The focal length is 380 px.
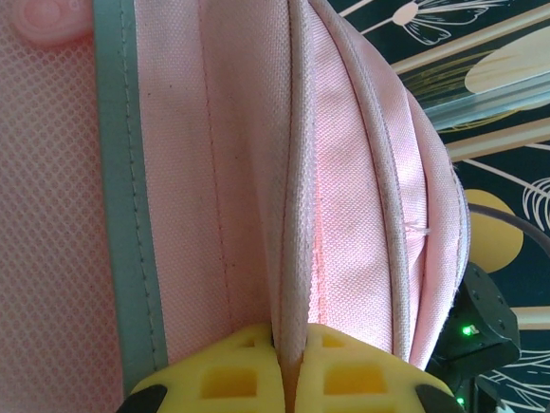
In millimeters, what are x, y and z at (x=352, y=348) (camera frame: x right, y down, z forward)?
(16, 29, 76)

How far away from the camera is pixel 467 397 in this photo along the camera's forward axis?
0.998 ft

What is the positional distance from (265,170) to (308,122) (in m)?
0.016

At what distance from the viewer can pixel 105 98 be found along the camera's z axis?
99 mm

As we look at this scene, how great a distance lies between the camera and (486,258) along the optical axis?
2.467 feet

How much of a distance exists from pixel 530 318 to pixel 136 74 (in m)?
0.838

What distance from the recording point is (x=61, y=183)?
9.9 cm

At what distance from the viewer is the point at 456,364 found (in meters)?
0.266

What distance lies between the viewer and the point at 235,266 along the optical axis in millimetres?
103

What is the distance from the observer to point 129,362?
0.088 meters

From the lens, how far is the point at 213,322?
0.100 m

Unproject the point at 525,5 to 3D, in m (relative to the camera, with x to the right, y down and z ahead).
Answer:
(0.321, -0.257, 0.471)

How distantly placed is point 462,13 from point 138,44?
1.652ft

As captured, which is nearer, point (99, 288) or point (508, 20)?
point (99, 288)

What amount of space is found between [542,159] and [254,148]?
80.5cm

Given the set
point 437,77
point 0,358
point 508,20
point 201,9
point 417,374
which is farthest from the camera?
point 437,77

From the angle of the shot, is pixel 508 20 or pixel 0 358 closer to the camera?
pixel 0 358

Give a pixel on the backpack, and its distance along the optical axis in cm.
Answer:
(296, 214), 8.6 cm
